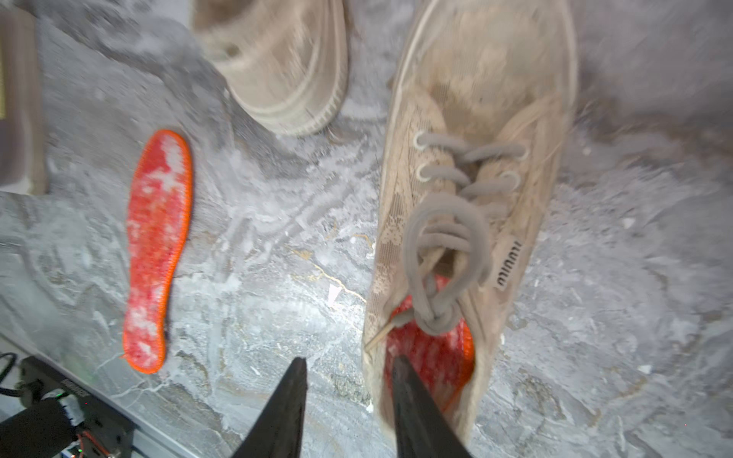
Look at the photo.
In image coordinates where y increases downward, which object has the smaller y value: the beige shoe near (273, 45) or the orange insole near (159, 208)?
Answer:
the beige shoe
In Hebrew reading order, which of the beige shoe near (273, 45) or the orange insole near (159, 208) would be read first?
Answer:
the beige shoe
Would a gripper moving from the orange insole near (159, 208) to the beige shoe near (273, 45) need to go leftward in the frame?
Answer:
no
